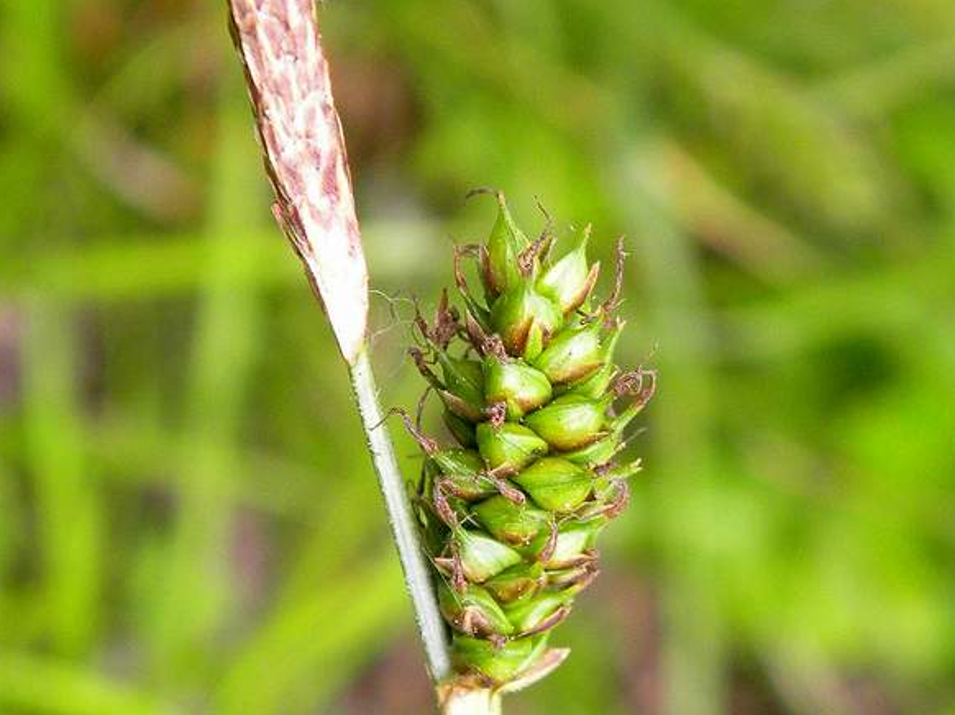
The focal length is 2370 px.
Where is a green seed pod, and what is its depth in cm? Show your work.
Position in the image: (520, 451)
Edges: (501, 686), (545, 233)
Size in the image = sqrt((545 - 501)^2 + (686 - 233)^2) = 455 px
Actual size: about 1.9 cm
Distance = focal length * actual size / size in the image = 2370 * 1.9 / 455 = 9.9 cm
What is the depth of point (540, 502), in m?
0.097
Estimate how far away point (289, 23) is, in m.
0.088
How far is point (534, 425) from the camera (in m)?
0.097
